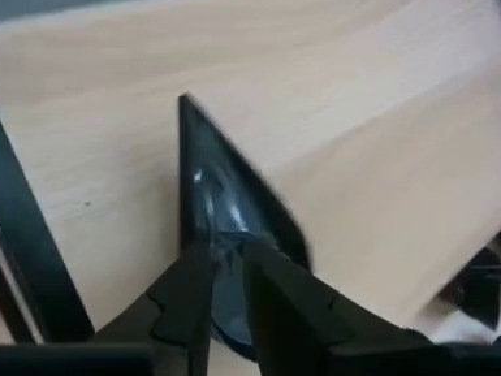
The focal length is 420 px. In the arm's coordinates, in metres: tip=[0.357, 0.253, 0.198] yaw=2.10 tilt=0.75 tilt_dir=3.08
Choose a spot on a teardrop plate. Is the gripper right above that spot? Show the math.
Teardrop plate: pixel (221, 193)
Going straight down, the gripper lands at: (155, 272)
Error right in the picture ≈ 0.010 m
Error up in the picture ≈ 0.023 m
Picture right, in the arm's axes = (cos(yaw), sin(yaw)) = (cos(2.10), sin(2.10)) = (-0.505, 0.863)
Picture up, in the arm's axes = (-sin(yaw), cos(yaw)) = (-0.863, -0.505)
Move = error right * picture right + error up * picture up = 0.010 * (-0.505, 0.863) + 0.023 * (-0.863, -0.505) = (-0.025, -0.003) m
Target = tip + move = (0.357, 0.253) + (-0.025, -0.003) = (0.332, 0.250) m
Length of the move = sqrt((-0.025)^2 + (-0.003)^2) = 0.025 m
Lined up (within 0.02 m)? 0.025 >= 0.02, so no
